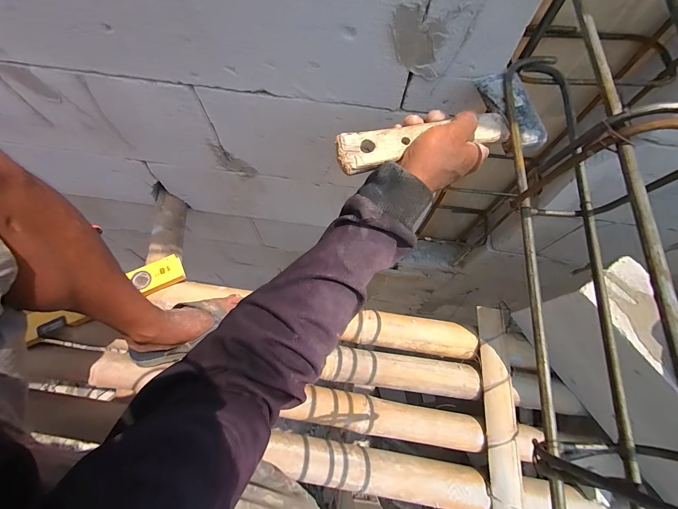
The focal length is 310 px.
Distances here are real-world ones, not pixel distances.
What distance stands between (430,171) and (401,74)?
0.168 m

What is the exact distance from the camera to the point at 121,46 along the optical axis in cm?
39.5

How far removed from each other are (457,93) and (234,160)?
1.303 ft

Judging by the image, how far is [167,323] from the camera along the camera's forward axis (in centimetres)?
47.9

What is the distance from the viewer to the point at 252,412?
0.810ft

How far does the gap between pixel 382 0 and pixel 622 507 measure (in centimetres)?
81.0

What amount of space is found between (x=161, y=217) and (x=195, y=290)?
0.753 feet

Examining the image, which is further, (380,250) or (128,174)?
(128,174)

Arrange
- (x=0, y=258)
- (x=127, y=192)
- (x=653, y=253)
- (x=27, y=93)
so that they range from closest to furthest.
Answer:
1. (x=653, y=253)
2. (x=0, y=258)
3. (x=27, y=93)
4. (x=127, y=192)

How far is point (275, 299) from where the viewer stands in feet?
0.934

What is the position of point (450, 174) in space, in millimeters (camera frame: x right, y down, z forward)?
(109, -78, 302)

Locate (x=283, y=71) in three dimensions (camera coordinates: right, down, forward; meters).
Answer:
(-0.070, -0.232, 0.394)

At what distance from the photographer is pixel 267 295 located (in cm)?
29.0

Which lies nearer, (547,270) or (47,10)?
(47,10)

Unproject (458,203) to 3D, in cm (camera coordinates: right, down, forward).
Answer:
(30.6, -13.0, 79.7)

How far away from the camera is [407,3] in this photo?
30.7 cm

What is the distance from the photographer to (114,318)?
43.0 cm

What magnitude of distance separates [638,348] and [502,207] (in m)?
0.445

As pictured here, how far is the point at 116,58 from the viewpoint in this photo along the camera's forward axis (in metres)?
0.411

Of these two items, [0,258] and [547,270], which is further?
[547,270]

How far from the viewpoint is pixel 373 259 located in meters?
0.285

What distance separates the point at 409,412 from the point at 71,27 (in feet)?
2.411

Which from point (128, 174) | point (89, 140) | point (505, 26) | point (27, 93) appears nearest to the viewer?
point (505, 26)
